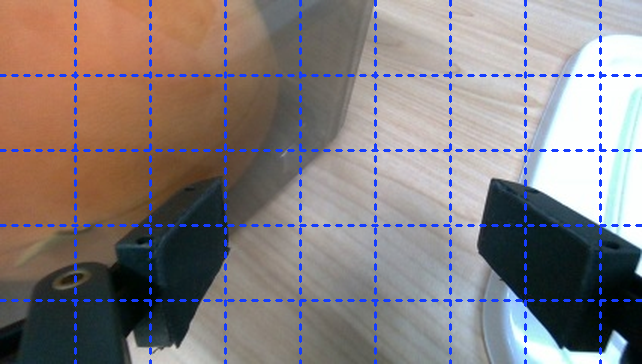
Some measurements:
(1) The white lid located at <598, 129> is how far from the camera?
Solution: 0.183 m
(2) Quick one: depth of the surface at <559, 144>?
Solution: 0.177 m
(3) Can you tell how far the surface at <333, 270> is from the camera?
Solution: 0.139 m
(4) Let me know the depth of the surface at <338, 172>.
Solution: 0.166 m
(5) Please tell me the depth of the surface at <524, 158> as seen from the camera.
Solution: 0.172 m
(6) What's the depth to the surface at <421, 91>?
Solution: 0.197 m
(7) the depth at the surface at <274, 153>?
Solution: 0.137 m
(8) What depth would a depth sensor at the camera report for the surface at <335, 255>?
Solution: 0.143 m
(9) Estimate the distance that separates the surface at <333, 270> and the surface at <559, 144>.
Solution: 0.141 m
